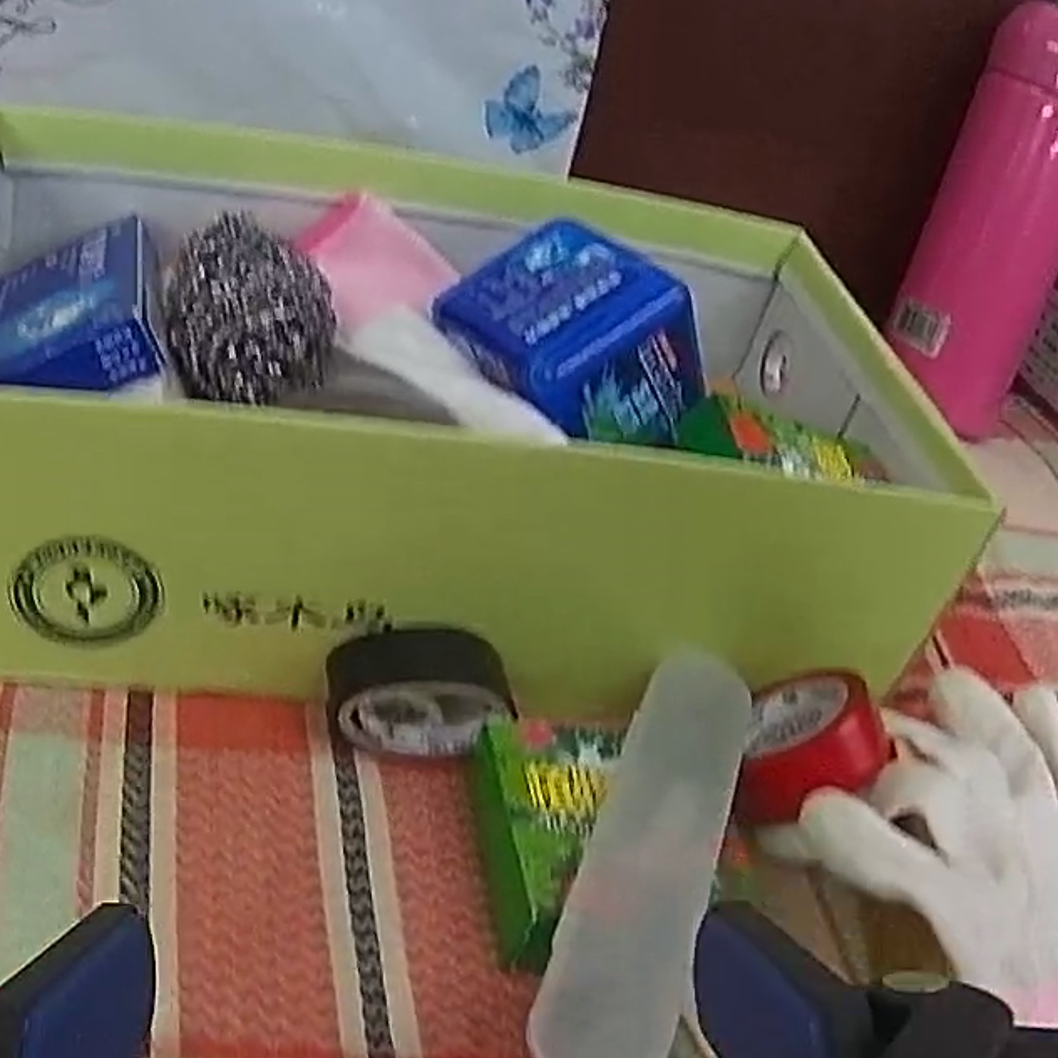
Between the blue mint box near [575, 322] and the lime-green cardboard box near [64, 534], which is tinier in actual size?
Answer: blue mint box
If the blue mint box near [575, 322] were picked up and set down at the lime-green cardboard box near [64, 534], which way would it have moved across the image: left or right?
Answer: left
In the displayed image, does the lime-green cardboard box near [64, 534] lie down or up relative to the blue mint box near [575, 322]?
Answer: down
